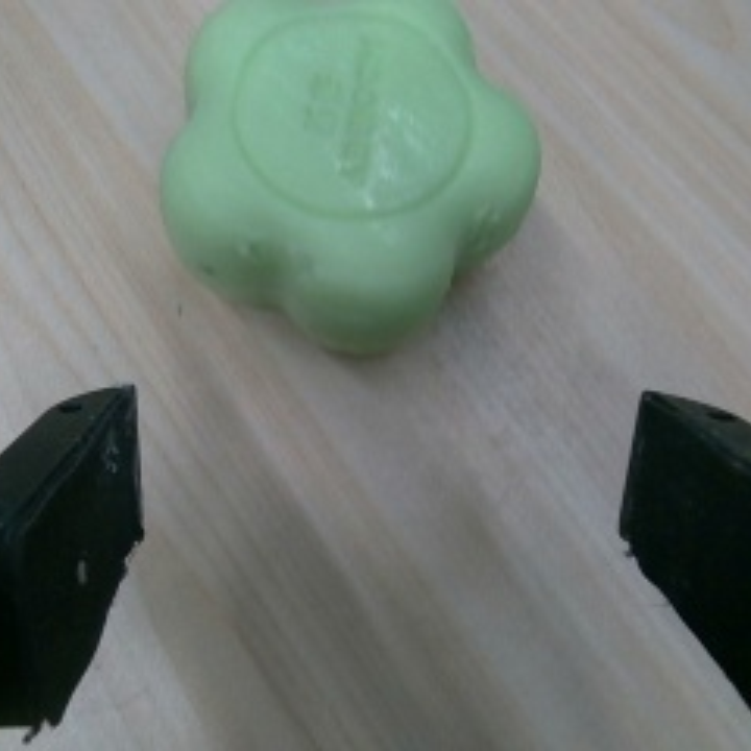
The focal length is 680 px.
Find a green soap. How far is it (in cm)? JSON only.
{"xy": [355, 158], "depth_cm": 10.5}
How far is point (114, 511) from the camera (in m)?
0.083
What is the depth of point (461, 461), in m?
0.133
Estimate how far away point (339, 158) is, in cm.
10.5
